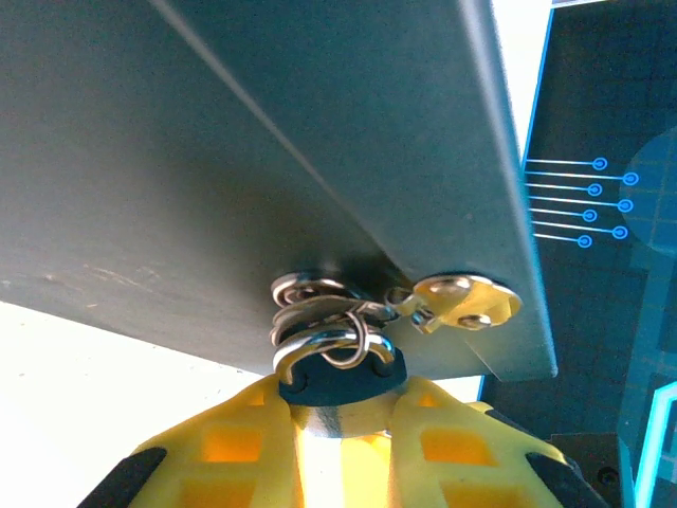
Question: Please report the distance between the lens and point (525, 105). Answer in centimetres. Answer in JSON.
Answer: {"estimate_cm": 53.1}

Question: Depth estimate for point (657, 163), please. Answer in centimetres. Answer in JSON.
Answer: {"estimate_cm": 53.8}

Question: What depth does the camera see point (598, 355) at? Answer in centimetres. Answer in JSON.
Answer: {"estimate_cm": 56.0}

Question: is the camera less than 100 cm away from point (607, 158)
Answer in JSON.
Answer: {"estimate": true}

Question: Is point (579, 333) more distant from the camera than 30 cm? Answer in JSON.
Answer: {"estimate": true}

